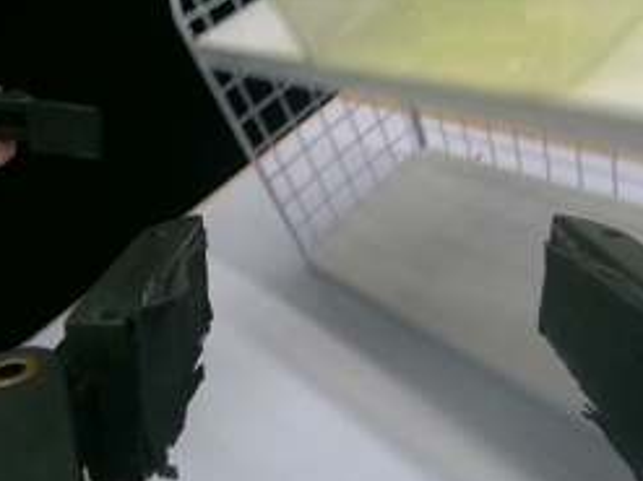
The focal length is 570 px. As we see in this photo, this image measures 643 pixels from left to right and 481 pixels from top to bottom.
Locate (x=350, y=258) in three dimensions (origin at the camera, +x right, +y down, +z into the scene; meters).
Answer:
(0.023, 0.014, 0.446)

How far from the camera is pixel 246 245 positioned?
522 mm

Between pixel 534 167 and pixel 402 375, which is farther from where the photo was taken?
pixel 534 167

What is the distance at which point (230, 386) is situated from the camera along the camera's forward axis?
0.413 meters

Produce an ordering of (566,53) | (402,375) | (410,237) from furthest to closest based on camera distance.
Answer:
1. (410,237)
2. (402,375)
3. (566,53)

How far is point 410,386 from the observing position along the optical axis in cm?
35.6

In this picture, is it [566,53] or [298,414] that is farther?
[298,414]

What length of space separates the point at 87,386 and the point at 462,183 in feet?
1.354

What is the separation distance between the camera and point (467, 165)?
0.463 meters

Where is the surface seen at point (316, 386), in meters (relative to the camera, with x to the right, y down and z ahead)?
(-0.003, 0.098, 0.385)

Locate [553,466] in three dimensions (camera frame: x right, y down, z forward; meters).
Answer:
(0.119, 0.116, 0.291)

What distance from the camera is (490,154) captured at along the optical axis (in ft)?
1.516

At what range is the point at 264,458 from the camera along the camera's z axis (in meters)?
0.360

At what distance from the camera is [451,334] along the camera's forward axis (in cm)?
36.3

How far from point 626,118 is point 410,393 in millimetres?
236

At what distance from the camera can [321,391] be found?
0.381 metres

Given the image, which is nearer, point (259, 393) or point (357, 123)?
point (259, 393)

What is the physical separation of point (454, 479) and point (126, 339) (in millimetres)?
284

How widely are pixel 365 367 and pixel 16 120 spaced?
0.252 meters

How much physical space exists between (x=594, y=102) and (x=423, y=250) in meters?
0.258

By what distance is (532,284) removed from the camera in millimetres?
359

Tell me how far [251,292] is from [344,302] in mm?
91

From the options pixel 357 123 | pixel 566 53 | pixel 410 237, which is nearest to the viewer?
pixel 566 53
